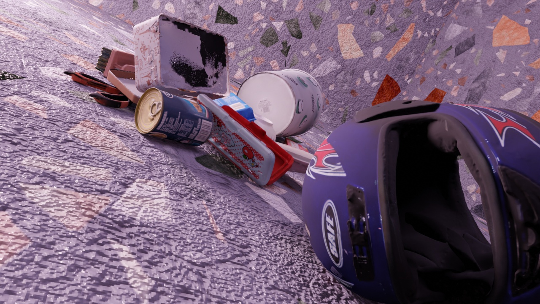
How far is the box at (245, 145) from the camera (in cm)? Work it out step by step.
Opposite edges: (197, 96), (286, 171)
Actual size ~ 21.3 cm
Size in pixels = sqrt((286 - 197)**2 + (171 - 96)**2) = 116 px
Focal length ~ 390 px
Depth = focal length * actual size / size in pixels = 390 * 21.3 / 116 = 71.6 cm
